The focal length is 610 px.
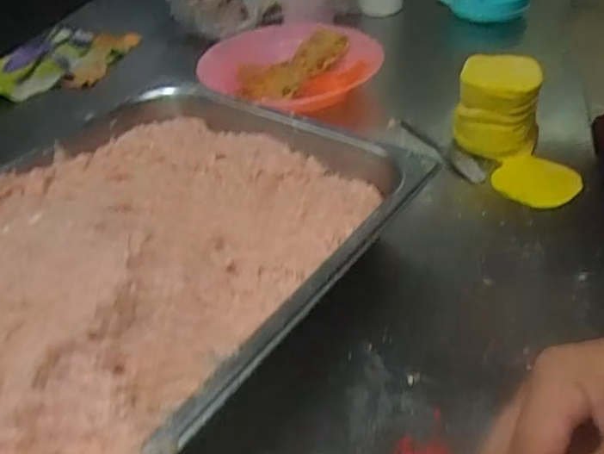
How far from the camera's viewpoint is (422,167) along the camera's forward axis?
0.490 m

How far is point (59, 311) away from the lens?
15.25 inches

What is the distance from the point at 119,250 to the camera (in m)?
0.421

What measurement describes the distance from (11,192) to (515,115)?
45.4cm

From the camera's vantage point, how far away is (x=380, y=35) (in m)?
0.963

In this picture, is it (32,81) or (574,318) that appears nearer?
(574,318)

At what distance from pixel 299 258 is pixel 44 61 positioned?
1.759 ft

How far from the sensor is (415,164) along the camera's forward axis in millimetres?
491

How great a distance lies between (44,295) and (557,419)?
313 mm

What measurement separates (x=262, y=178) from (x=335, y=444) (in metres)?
0.239

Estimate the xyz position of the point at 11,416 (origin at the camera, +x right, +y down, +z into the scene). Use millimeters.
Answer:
(-161, 105, 347)

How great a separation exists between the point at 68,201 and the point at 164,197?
7.5 cm

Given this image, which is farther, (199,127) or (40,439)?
(199,127)

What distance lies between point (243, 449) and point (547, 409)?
0.678ft

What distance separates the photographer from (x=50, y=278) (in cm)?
41.2

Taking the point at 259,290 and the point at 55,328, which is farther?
the point at 259,290

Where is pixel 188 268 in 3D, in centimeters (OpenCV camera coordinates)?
(-7.9, 2.9, 43.3)

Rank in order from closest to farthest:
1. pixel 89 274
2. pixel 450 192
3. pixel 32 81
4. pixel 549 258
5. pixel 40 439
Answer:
pixel 40 439 < pixel 89 274 < pixel 549 258 < pixel 450 192 < pixel 32 81

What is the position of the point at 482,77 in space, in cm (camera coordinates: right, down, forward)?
(17.1, -14.1, 57.0)

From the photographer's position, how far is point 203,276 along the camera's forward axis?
43.4cm

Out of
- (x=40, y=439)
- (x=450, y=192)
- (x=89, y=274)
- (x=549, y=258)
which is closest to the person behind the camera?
(x=40, y=439)

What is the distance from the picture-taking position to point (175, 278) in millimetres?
423

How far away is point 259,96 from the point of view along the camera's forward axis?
0.711 m
